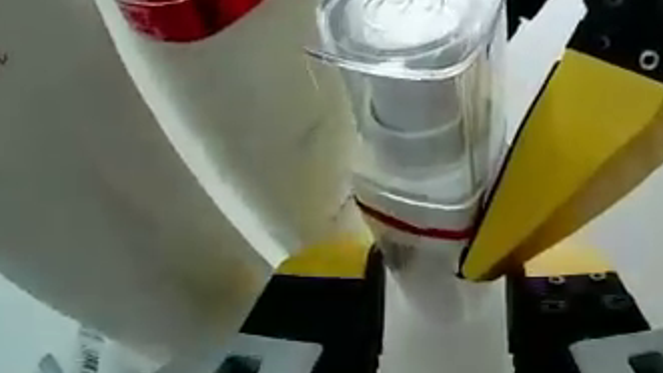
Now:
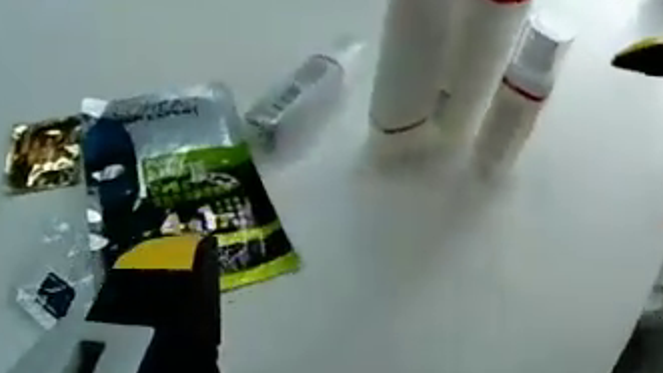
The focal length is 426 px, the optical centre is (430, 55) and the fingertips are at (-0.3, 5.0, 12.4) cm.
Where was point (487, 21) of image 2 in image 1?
[227, 76]
